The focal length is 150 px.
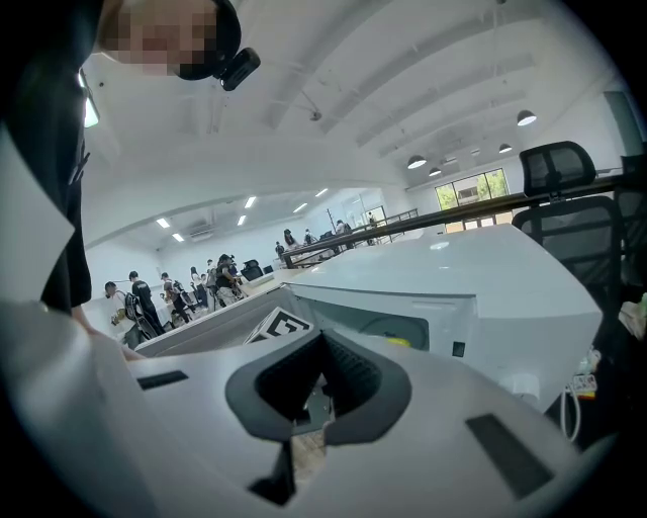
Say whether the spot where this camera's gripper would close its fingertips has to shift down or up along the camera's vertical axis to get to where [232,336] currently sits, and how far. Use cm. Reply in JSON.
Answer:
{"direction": "down", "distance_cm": 10.8}

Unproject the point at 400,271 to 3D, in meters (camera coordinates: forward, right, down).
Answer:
(0.184, 0.098, 0.021)

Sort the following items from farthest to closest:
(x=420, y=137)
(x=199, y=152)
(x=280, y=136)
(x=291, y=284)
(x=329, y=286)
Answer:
(x=420, y=137) > (x=280, y=136) > (x=199, y=152) > (x=291, y=284) > (x=329, y=286)

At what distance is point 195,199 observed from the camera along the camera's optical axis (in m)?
1.80

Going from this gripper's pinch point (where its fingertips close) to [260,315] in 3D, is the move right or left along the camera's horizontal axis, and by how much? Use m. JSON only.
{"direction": "left", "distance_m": 0.127}

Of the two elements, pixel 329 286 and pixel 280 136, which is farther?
pixel 280 136

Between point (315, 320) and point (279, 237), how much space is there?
15.321 feet

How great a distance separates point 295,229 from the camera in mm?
4763

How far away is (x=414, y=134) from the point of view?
3291 mm

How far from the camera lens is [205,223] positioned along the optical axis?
4.25 metres

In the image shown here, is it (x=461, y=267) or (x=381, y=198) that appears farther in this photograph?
(x=381, y=198)

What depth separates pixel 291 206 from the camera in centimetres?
480.1

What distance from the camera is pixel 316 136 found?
3.14 meters

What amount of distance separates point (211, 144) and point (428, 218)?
3241mm

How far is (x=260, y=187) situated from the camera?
2.43m

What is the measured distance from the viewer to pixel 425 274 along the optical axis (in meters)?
0.15

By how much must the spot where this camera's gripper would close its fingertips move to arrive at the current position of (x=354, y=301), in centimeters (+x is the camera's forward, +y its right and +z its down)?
(9.0, 4.7, 0.9)

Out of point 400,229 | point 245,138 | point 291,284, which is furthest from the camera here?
point 245,138

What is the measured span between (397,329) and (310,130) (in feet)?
13.25

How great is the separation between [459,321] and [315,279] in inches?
8.94

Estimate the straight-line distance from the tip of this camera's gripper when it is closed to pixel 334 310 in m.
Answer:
0.33

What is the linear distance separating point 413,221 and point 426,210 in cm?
502.9

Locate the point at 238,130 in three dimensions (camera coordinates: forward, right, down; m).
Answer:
(2.103, -1.583, -2.299)

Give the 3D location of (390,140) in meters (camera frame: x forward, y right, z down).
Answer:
(3.622, 1.928, -3.361)

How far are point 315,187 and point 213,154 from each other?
2.09 m

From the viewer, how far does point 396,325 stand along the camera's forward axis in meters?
0.35

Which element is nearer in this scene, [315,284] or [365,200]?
[315,284]
